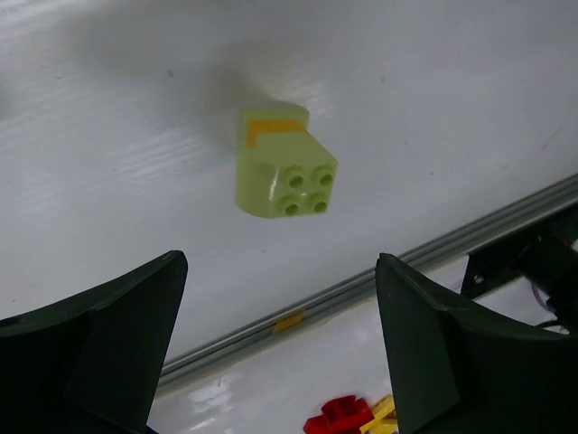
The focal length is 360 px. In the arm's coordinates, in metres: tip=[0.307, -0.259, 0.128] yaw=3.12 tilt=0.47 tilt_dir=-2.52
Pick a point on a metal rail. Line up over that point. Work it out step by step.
Metal rail: pixel (558, 196)
Going straight down, the gripper lands at: (245, 207)
Gap right in the picture ~ 0.408 m
Gap up in the picture ~ -0.120 m, after correcting for the viewing angle (in raw pixels, the point is above the landing spot)
Picture right, in the arm's axes = (cos(yaw), sin(yaw)) = (cos(3.12), sin(3.12)) = (-1.000, 0.022)
Picture up, in the arm's axes = (-sin(yaw), cos(yaw)) = (-0.022, -1.000)
Move = gap right * picture right + gap up * picture up = 0.408 * (-1.000, 0.022) + (-0.120) * (-0.022, -1.000) = (-0.405, 0.129) m
Target = tip + move = (0.307, -0.259) + (-0.405, 0.129) = (-0.098, -0.130) m
Length of the move = sqrt((-0.405)**2 + 0.129**2) = 0.425 m
Lined up already (within 0.02 m)? 0.425 >= 0.02, so no
